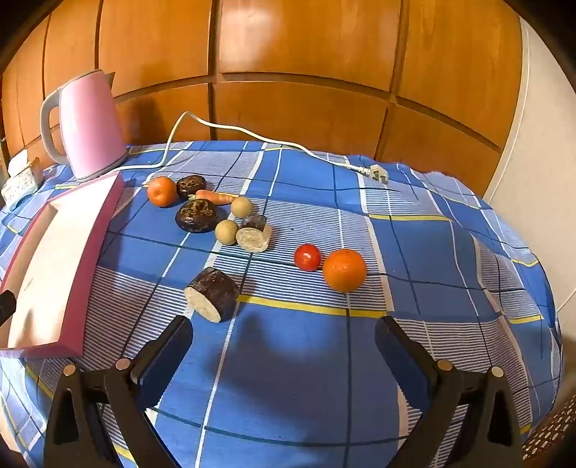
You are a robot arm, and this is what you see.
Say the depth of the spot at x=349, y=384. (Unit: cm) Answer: About 13.3 cm.
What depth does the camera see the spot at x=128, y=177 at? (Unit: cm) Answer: About 31.2 cm.
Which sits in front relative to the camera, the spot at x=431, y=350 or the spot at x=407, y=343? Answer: The spot at x=407, y=343.
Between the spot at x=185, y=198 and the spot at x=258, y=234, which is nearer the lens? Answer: The spot at x=258, y=234.
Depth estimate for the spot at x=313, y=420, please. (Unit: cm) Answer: About 11.4 cm.
